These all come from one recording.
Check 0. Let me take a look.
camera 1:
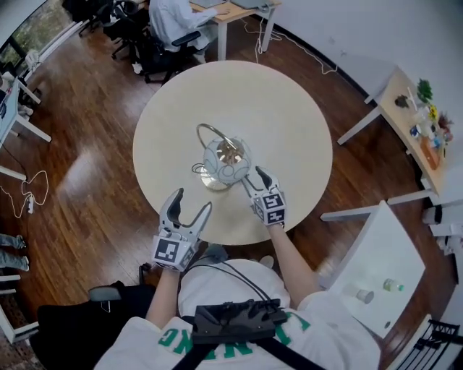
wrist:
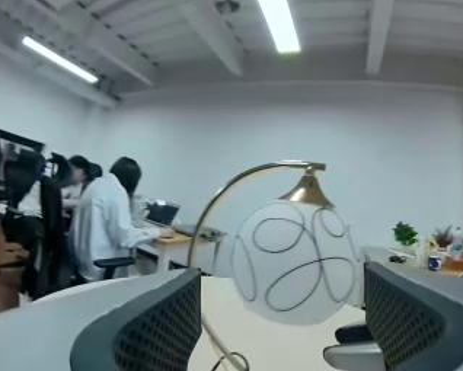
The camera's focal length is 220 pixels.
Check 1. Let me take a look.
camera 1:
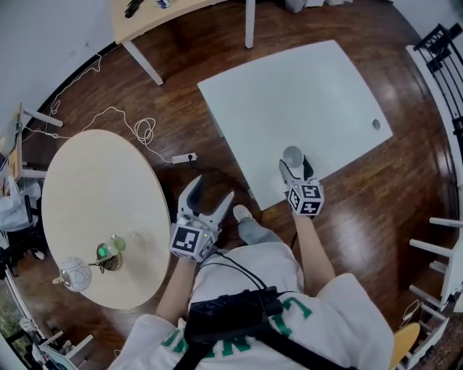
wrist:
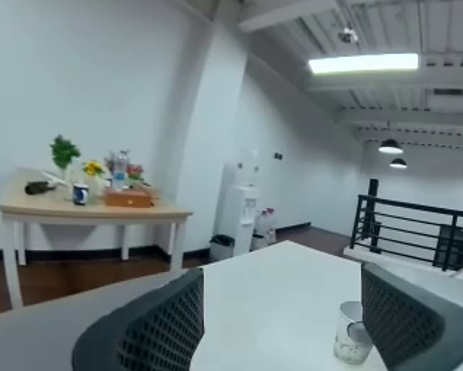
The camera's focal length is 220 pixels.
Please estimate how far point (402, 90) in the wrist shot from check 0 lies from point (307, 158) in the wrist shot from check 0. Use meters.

1.39 meters

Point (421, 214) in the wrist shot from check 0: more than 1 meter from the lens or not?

Yes

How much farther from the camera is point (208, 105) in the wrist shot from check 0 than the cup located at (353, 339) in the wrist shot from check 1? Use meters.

2.76 meters

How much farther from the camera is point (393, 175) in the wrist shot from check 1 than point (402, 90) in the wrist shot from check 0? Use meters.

3.04 meters

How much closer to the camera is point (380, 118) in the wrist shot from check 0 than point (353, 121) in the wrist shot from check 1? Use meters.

2.72 meters

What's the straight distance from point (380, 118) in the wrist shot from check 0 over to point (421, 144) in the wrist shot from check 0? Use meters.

0.55 meters

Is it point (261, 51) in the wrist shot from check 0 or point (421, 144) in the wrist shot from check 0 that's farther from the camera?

Point (261, 51) in the wrist shot from check 0

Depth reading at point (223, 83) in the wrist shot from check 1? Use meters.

2.30 meters

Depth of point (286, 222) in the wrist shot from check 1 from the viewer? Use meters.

4.26 meters

